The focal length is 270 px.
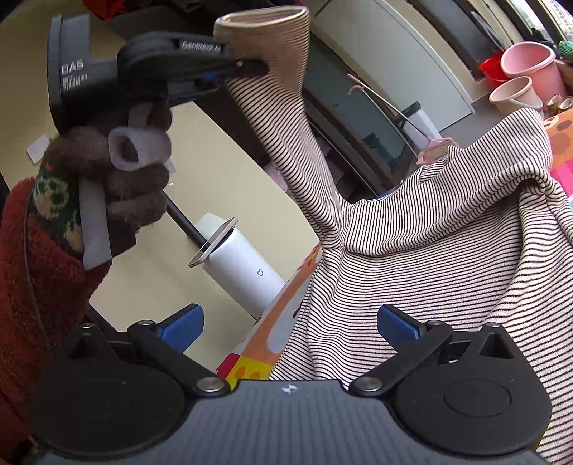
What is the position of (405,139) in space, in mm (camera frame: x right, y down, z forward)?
(867, -766, 1745)

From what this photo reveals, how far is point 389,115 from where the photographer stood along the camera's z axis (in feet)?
6.60

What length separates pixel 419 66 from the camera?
165.5cm

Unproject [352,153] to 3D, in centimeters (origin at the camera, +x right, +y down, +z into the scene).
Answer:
(41.5, -57.2, 161.5)

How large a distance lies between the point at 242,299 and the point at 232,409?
60.7 centimetres

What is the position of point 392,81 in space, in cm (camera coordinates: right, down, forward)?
(89.8, -139.7, 187.4)

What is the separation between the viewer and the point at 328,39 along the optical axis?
1866mm

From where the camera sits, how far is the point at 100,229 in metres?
0.15

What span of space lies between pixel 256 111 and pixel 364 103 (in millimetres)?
2110

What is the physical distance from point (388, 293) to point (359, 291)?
0.04m

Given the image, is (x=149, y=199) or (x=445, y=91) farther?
(x=445, y=91)

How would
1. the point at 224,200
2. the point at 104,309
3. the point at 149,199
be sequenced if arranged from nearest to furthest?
1. the point at 149,199
2. the point at 104,309
3. the point at 224,200

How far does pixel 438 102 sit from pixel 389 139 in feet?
1.91

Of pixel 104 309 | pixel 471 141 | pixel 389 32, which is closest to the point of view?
pixel 104 309

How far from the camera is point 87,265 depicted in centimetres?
14.9

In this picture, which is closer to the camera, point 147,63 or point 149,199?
point 147,63

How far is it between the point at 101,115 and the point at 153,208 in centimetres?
7.5

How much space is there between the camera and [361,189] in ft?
7.42

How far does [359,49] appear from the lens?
5.932ft

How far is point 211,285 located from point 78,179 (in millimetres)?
696

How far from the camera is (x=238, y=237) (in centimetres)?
58.9

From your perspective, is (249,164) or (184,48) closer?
(184,48)

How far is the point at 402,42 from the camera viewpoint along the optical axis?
1576mm
